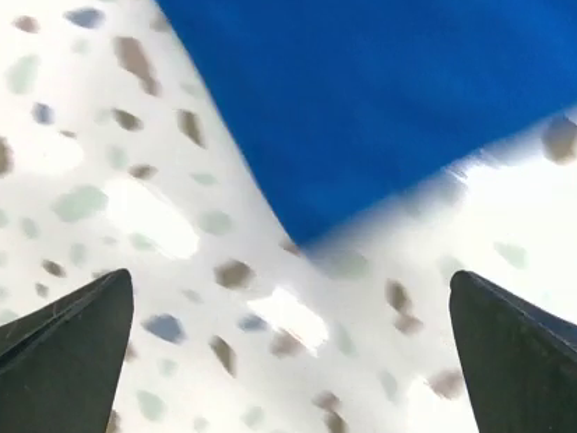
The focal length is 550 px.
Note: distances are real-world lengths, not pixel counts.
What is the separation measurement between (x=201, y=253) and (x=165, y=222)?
22 mm

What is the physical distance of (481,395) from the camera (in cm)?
12.5

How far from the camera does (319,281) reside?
0.817ft

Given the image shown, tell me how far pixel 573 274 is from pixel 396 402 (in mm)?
96

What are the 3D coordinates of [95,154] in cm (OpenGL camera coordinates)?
(-9.1, 2.9, -25.9)

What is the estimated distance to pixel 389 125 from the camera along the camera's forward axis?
0.775 feet

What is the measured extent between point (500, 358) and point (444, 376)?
140 mm

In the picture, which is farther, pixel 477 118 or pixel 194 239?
pixel 194 239

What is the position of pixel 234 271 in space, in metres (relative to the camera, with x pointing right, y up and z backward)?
(-0.025, -0.025, -0.254)

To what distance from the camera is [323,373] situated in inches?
9.89

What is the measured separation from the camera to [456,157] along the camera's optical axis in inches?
9.34

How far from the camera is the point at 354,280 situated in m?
0.247

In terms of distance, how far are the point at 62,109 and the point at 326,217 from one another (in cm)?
13.5

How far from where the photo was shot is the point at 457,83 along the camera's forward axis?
0.231 metres

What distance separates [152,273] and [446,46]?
6.51 inches

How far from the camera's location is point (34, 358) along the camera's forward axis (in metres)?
0.093

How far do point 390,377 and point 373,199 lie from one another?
0.267 feet

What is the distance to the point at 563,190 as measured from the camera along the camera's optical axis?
23.4 centimetres

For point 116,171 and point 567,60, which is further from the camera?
point 116,171

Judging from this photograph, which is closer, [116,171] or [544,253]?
[544,253]

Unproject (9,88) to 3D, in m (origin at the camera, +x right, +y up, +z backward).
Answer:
(-0.134, 0.061, -0.263)
